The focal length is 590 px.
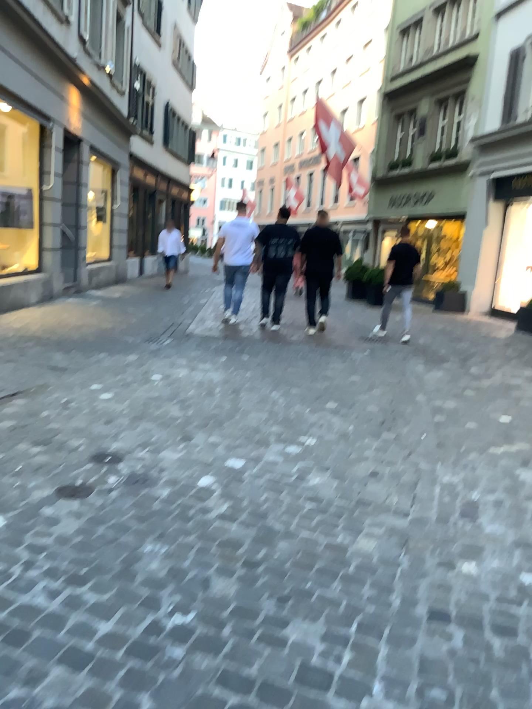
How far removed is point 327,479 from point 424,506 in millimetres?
534

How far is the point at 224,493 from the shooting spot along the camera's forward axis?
9.53ft

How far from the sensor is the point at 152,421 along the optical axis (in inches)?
154

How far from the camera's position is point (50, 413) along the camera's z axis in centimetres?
392

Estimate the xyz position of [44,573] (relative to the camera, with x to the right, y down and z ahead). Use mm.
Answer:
(-776, 797, 2080)

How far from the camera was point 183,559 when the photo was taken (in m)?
2.26

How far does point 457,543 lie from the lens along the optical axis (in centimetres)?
261

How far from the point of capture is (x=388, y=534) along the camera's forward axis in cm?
264

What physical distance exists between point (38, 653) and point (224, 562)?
77cm

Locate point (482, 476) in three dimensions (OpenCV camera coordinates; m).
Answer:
(1.26, 0.75, 3.42)

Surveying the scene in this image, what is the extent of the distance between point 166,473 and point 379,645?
1505 mm

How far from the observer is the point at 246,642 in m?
1.82

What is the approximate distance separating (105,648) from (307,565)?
0.86 metres

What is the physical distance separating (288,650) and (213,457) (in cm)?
165

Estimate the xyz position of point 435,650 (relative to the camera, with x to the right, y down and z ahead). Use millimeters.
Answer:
(539, 964, 1874)

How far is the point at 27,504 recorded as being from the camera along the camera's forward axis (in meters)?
2.58

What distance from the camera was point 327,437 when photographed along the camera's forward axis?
395cm
